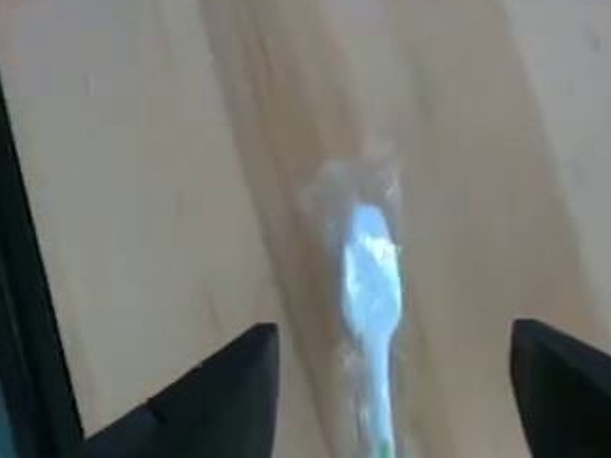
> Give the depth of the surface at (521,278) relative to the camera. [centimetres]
14.5 cm
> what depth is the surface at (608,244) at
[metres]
0.141 m
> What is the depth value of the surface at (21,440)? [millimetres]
169 mm
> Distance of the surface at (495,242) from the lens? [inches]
5.8 in
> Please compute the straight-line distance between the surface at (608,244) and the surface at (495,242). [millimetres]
27 mm
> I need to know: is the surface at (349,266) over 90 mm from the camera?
yes
